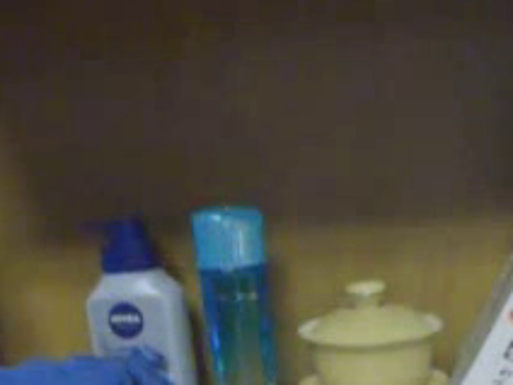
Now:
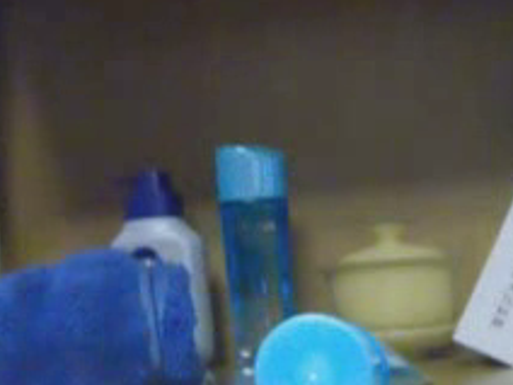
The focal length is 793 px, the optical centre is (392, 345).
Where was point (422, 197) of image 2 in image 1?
[405, 232]
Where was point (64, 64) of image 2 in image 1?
[27, 80]
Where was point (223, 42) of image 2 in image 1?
[197, 59]
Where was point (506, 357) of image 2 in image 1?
out of view
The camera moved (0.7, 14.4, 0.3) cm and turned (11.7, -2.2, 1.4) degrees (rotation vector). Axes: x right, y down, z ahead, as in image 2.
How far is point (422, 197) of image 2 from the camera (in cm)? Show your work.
Same point in image 1: (405, 232)
Lens distortion: too large to triangulate
Depth ≈ 55.9 cm
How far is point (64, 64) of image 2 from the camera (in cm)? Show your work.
Same point in image 1: (27, 80)
Lens distortion: too large to triangulate
Depth ≈ 54.3 cm
